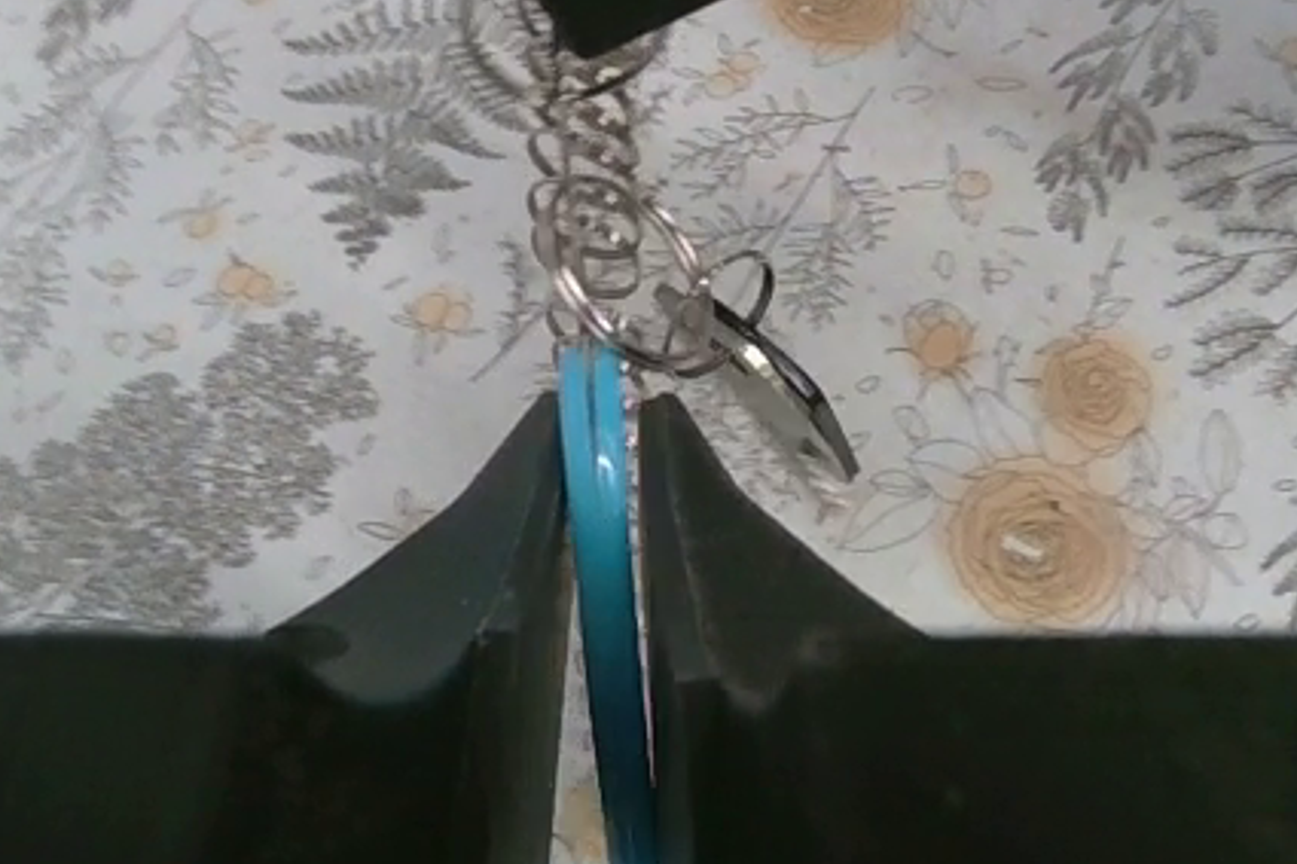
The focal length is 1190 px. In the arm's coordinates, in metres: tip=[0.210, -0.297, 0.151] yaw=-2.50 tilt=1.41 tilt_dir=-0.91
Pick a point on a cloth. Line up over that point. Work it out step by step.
Cloth: at (93, 282)
Going straight down, the gripper lands at: (602, 414)
Error right in the picture ≈ -0.170 m
Error up in the picture ≈ 0.110 m
Picture right, in the arm's axes = (cos(yaw), sin(yaw)) = (cos(-2.50), sin(-2.50)) = (-0.801, -0.598)
Picture up, in the arm's axes = (-sin(yaw), cos(yaw)) = (0.598, -0.801)
Move = error right · picture right + error up · picture up = -0.170 · (-0.801, -0.598) + 0.110 · (0.598, -0.801) = (0.202, 0.014) m
New position = tip + move = (0.210, -0.297) + (0.202, 0.014) = (0.412, -0.283) m
Length of the move = √(0.202² + 0.014²) = 0.202 m
Lined up already (within 0.02 m)? 0.202 ≥ 0.02, so no
